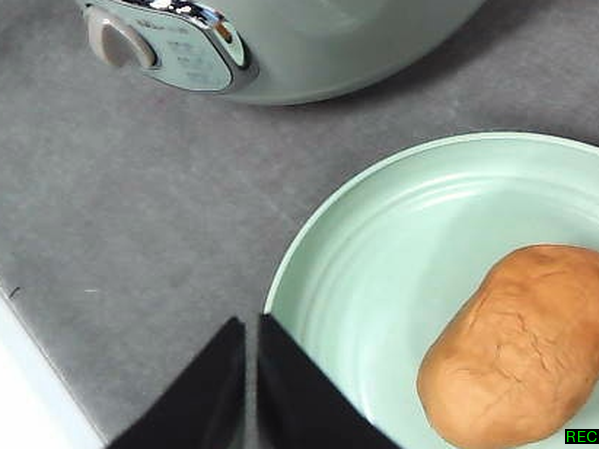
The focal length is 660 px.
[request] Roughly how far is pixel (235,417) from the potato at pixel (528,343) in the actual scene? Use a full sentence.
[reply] From pixel (235,417) to the potato at pixel (528,343) it is 6.7 inches.
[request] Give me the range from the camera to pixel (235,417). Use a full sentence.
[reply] The camera sees pixel (235,417) at a depth of 3.8 inches.
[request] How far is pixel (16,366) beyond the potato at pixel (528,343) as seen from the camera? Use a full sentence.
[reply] With the potato at pixel (528,343) set to zero depth, pixel (16,366) sits at 4.6 inches.
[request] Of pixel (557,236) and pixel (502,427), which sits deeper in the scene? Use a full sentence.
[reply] Of the pair pixel (557,236) and pixel (502,427), the one farther out is pixel (557,236).
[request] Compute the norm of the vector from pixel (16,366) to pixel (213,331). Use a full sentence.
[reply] The actual distance between pixel (16,366) and pixel (213,331) is close to 4.6 inches.
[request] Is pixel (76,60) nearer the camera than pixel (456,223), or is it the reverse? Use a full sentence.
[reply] Between pixel (76,60) and pixel (456,223), the one closer to the camera is pixel (456,223).
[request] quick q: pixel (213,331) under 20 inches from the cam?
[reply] yes
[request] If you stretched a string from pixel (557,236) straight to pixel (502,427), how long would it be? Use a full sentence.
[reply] The straight-line distance between pixel (557,236) and pixel (502,427) is 3.8 inches.
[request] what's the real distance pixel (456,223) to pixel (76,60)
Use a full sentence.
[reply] Pixel (76,60) lies at a distance from pixel (456,223) of about 10.4 inches.
